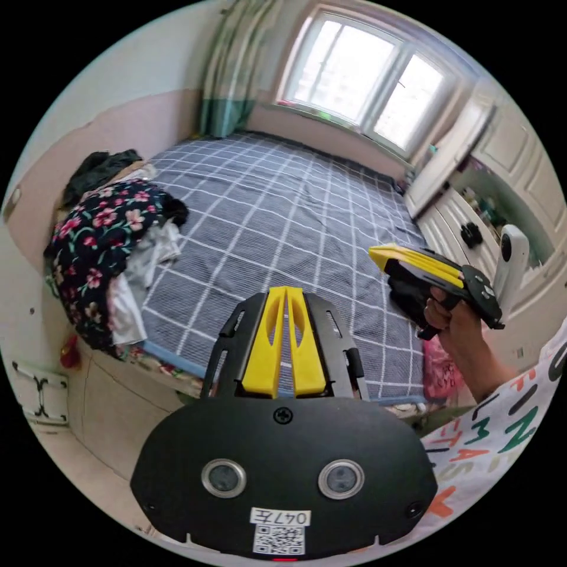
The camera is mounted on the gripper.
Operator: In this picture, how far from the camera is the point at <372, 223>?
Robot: From the lens, the point at <372, 223> is about 96.8 centimeters away.
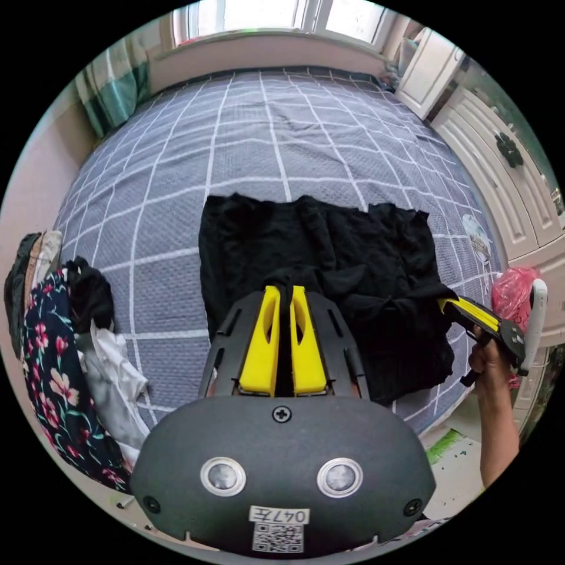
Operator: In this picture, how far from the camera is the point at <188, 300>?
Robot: From the lens, the point at <188, 300> is about 27.1 centimeters away.
